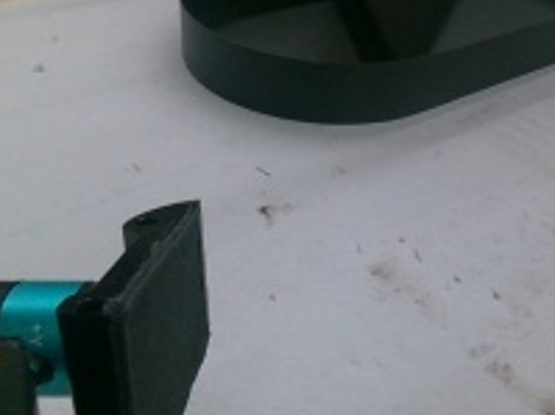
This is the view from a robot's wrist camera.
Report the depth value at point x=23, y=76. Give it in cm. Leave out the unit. 30.9
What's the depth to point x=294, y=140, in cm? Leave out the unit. 27.0
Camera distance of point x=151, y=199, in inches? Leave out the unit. 9.3
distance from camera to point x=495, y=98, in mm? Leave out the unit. 305
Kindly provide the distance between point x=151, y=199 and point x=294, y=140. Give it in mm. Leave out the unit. 70
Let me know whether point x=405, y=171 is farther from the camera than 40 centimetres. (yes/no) No
